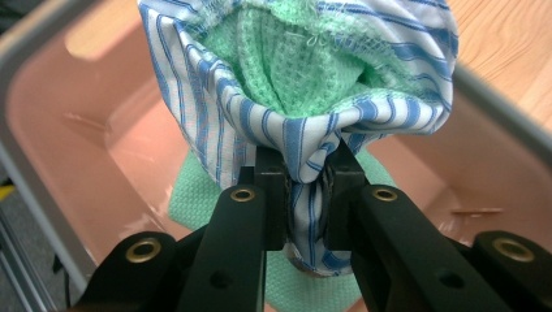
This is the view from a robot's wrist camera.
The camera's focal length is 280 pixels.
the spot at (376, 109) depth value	8.4cm.
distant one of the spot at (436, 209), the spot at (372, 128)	The spot at (436, 209).
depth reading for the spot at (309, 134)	8.3cm.
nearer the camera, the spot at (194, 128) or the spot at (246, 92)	The spot at (246, 92).
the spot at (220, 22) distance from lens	9.6cm.
